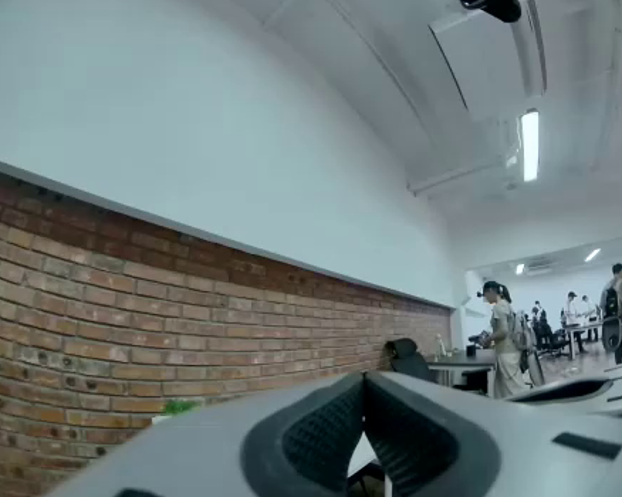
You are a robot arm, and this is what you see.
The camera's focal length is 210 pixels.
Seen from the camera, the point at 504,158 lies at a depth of 1.56m.
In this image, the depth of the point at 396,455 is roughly 0.06m.
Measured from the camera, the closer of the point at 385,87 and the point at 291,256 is the point at 291,256.
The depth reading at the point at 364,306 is 1.49m.
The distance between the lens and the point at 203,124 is 0.83m.
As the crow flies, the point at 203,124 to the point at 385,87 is 1.58m.
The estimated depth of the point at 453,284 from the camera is 2.96m.
